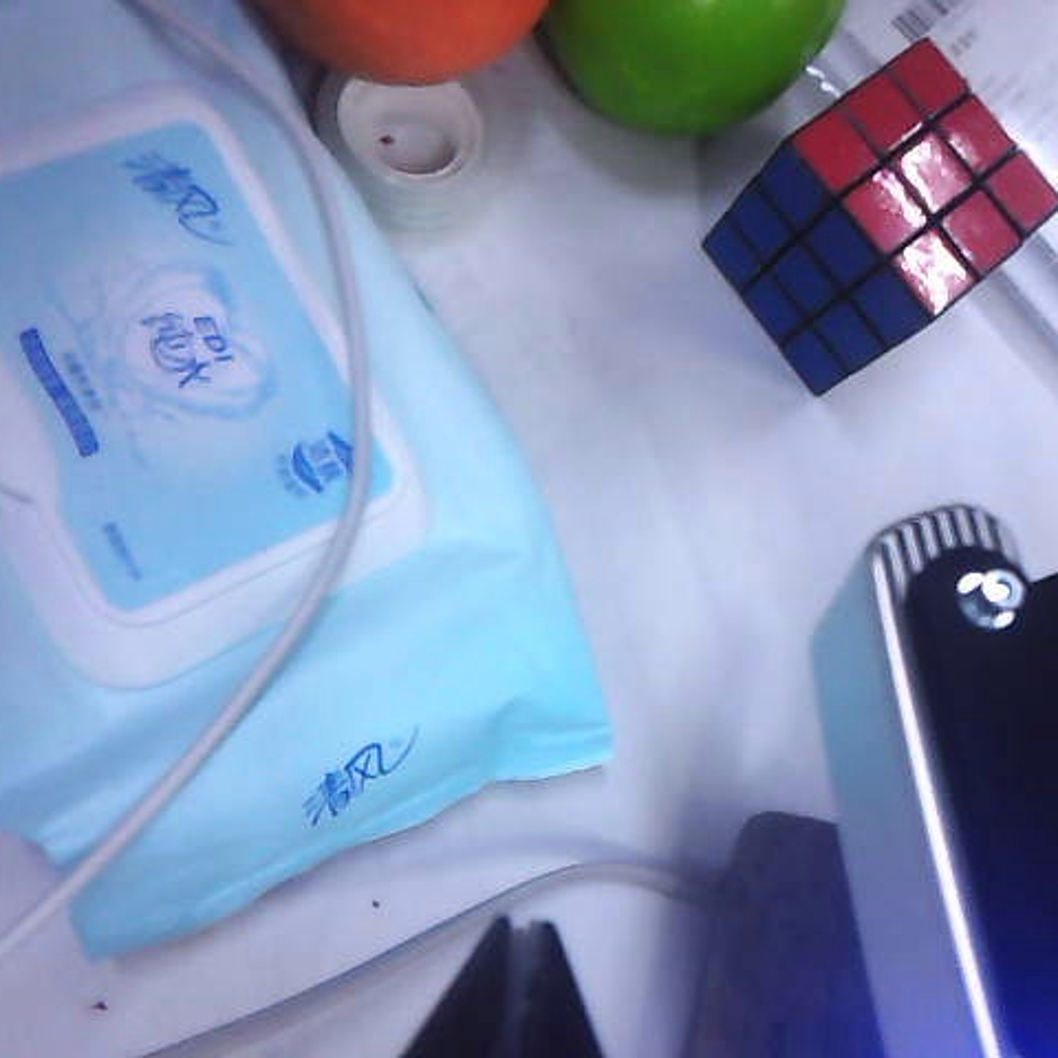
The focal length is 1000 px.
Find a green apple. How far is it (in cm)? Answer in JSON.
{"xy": [691, 45], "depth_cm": 24.4}
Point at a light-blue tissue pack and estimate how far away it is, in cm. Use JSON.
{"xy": [186, 508], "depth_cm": 20.0}
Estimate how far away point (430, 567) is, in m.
0.215
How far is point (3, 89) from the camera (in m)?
0.204
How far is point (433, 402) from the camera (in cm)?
22.1
